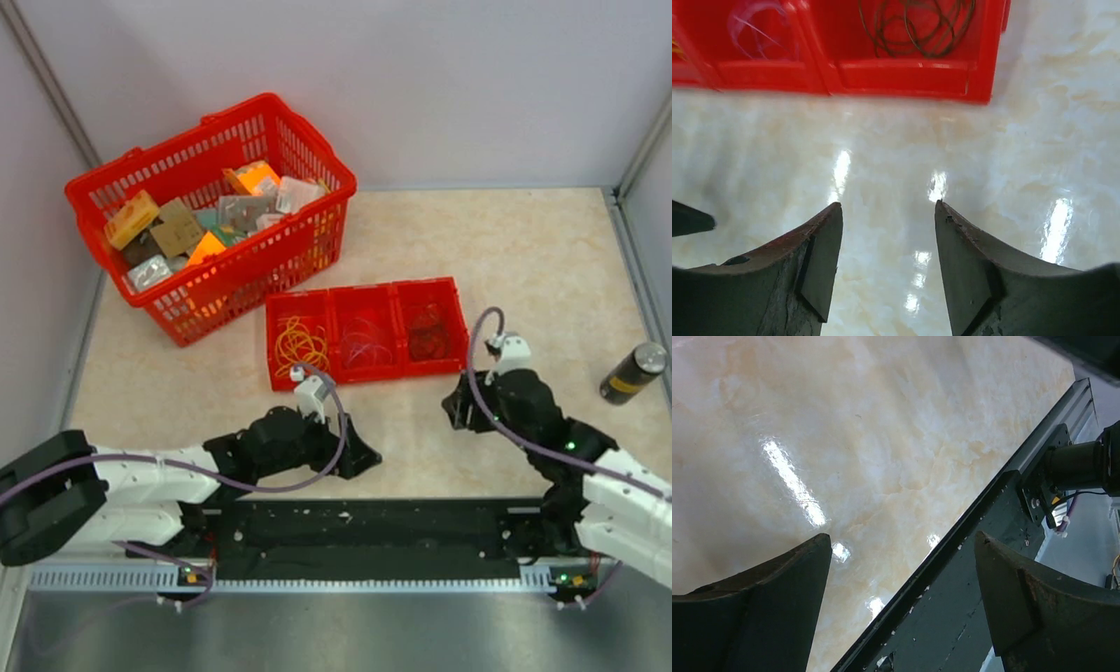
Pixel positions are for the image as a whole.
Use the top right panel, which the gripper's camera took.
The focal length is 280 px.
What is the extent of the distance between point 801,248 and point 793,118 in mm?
201

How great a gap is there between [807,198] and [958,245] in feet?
0.592

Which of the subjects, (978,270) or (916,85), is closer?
(978,270)

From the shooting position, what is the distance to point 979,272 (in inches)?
3.01

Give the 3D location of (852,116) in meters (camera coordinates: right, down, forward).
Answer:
(-0.038, -0.047, 0.239)

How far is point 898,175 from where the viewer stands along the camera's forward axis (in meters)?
0.221

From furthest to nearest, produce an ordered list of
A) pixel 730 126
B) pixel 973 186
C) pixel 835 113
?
pixel 730 126 → pixel 835 113 → pixel 973 186

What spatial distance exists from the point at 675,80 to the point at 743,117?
0.069m

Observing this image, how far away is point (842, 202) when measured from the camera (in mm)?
236

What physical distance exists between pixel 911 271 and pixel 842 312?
71 mm

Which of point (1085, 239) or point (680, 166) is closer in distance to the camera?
point (1085, 239)

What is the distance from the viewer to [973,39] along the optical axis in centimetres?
20.7

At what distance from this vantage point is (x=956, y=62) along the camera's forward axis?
0.170 meters

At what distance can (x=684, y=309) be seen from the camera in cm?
4.0

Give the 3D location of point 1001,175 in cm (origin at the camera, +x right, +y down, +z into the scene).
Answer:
(7.6, 0.4, 19.7)

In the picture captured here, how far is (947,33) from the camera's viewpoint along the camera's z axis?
213 mm

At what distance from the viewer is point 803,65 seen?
0.669ft

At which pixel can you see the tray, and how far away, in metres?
[903, 75], 0.186 metres
